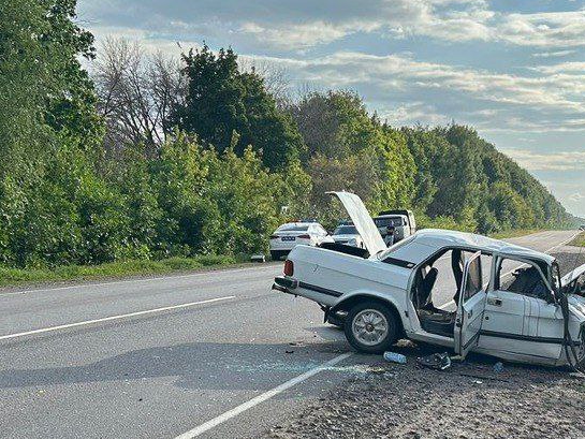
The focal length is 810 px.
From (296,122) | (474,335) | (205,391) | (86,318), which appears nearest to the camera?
(205,391)

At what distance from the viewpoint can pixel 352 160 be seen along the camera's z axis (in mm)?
75331

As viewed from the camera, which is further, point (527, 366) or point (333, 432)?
point (527, 366)

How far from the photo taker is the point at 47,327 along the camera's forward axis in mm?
13142

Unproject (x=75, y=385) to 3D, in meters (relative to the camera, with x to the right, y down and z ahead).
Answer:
(-2.36, 1.84, 8.98)

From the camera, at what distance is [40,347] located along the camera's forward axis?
11268mm

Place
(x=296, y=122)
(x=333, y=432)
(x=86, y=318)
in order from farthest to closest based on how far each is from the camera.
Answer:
1. (x=296, y=122)
2. (x=86, y=318)
3. (x=333, y=432)

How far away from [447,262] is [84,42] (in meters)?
32.4

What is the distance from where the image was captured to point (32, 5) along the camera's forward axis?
3168 centimetres

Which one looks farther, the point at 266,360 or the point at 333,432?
the point at 266,360

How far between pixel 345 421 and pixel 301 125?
244ft

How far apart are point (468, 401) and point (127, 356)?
15.0ft

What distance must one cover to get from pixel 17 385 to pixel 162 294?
10574 mm

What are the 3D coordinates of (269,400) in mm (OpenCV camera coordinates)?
(-238, 1976, 8723)

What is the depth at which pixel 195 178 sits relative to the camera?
40.3 m

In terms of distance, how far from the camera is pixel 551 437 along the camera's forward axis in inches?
303

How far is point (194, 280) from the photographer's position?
2455 centimetres

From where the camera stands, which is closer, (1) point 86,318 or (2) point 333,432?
(2) point 333,432

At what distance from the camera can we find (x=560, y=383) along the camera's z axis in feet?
34.2

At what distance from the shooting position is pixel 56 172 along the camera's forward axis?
3045 centimetres

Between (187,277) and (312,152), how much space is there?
54.6 meters

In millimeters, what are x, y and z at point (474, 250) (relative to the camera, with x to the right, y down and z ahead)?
(2480, 430, 10869)

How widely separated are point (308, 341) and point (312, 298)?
1.20 m
